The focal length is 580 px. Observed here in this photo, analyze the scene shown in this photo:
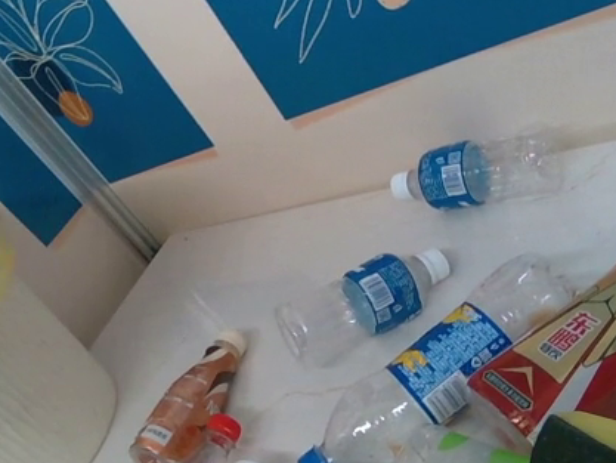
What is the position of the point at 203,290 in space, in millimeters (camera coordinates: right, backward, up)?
(-142, -773, -79)

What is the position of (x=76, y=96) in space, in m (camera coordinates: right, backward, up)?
(-0.333, -0.801, 0.194)

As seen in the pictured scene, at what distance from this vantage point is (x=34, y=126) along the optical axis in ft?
2.784

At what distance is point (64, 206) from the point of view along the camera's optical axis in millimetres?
889

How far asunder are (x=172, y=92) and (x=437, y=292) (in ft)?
1.378

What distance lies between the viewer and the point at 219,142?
0.768m

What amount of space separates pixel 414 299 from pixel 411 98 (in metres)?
0.227

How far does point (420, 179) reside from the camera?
598 millimetres

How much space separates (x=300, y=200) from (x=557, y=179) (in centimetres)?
33.1

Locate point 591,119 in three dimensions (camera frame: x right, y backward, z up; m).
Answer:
(0.264, -0.576, 0.106)

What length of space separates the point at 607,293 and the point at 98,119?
0.689 metres

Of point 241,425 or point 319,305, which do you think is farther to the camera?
point 241,425

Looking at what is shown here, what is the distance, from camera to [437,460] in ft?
1.168

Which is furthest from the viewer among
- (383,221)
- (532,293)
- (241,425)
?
(383,221)

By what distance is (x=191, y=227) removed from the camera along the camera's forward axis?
924 mm

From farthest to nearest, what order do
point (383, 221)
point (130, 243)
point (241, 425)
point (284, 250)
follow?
point (130, 243)
point (284, 250)
point (383, 221)
point (241, 425)

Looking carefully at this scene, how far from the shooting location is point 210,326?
697 millimetres

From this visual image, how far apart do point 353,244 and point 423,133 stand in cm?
14.3

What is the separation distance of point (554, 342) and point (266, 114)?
0.446 metres

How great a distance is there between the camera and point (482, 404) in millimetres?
371

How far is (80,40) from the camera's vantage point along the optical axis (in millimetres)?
722

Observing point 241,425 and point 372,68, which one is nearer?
point 241,425

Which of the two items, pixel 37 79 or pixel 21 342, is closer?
pixel 21 342
